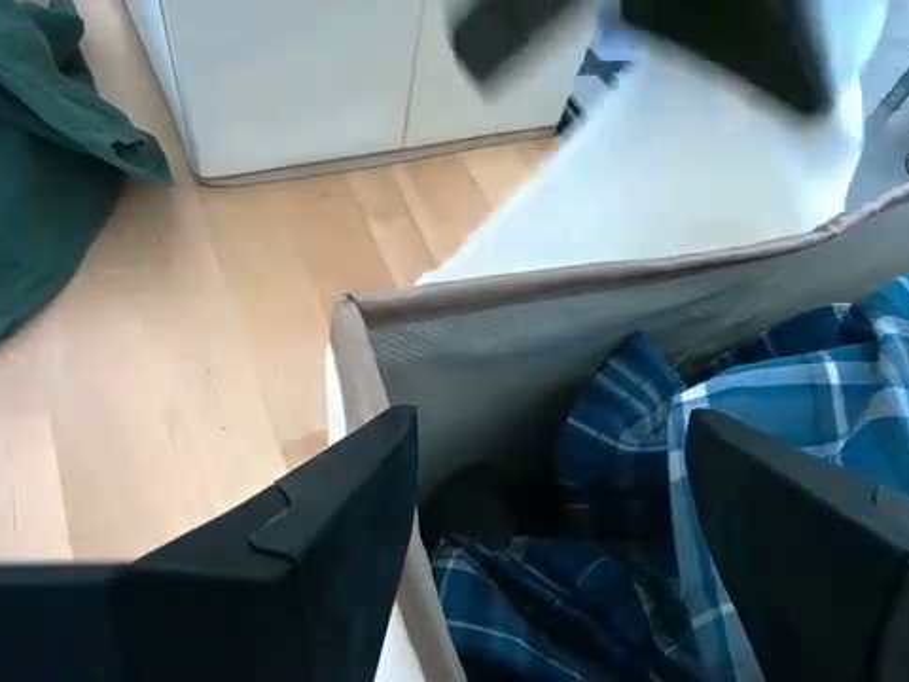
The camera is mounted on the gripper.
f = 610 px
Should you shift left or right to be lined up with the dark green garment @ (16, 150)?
left

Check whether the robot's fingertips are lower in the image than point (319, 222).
yes

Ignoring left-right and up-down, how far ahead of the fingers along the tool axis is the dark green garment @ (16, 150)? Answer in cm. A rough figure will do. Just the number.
27

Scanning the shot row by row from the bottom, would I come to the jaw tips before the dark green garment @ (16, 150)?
yes

